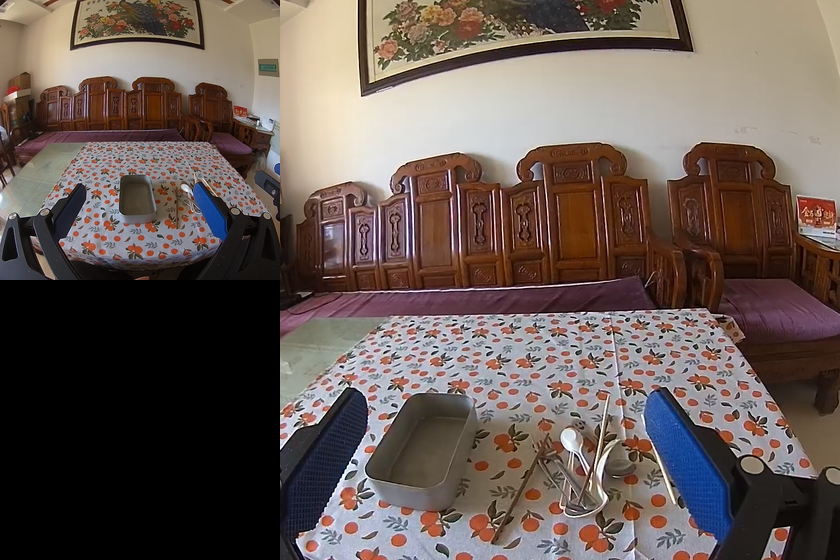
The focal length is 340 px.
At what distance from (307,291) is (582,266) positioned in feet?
5.496

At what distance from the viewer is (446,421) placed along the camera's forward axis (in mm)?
534

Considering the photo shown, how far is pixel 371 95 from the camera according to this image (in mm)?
1536

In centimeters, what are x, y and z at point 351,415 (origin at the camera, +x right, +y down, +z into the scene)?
(-6.7, 4.4, 9.0)

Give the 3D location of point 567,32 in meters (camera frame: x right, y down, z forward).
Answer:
(0.089, -1.231, 1.383)

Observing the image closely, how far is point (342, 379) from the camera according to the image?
655 mm

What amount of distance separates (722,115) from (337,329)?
6.300ft

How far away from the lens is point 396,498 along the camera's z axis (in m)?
0.344

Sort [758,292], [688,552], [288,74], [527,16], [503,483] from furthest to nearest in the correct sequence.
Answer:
1. [288,74]
2. [527,16]
3. [758,292]
4. [503,483]
5. [688,552]

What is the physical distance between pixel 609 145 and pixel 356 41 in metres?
1.630

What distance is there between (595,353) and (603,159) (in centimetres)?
108.5

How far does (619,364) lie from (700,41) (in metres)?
1.660

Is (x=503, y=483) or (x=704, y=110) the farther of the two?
(x=704, y=110)

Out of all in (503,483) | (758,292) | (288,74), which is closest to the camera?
(503,483)

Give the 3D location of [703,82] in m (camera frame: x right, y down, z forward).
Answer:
(0.758, -0.984, 1.412)

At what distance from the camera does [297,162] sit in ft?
5.467

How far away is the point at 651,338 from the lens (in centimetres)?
80.2

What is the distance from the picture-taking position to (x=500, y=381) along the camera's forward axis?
2.176 ft

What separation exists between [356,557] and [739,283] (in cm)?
158.7

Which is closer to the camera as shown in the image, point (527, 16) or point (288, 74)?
point (527, 16)

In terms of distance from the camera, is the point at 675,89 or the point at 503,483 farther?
the point at 675,89

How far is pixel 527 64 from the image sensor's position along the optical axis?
1.467 meters

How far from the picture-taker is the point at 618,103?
149.5 centimetres
